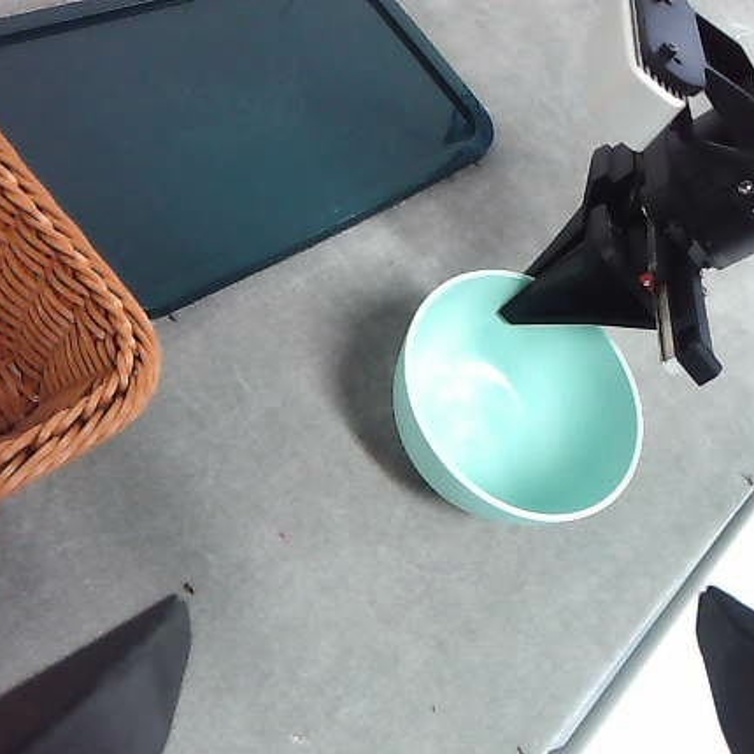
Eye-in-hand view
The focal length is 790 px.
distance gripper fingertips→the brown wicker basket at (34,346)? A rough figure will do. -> Approximately 25 cm.
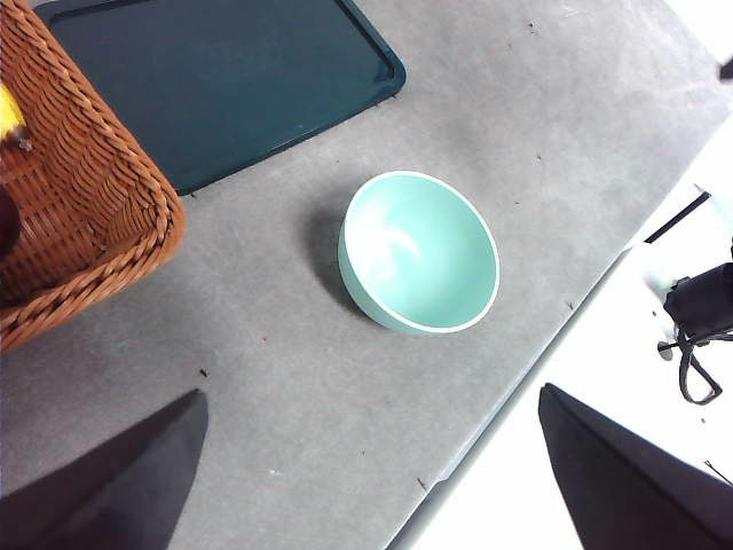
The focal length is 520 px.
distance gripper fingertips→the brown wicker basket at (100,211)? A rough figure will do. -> Approximately 25 cm.
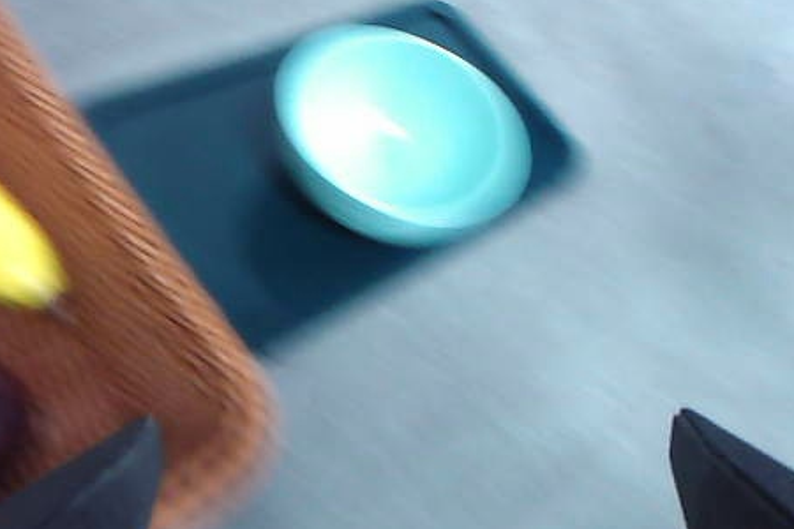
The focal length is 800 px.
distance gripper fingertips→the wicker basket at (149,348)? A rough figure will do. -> Approximately 22 cm.
